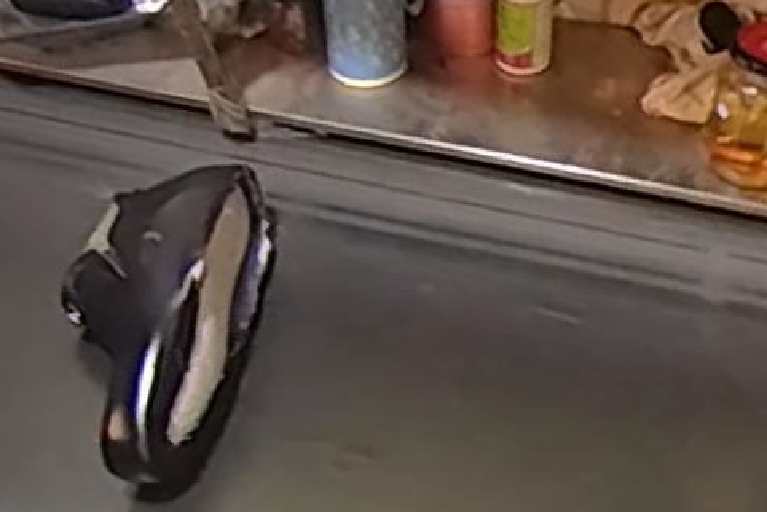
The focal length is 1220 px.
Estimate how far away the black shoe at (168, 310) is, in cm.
86.7
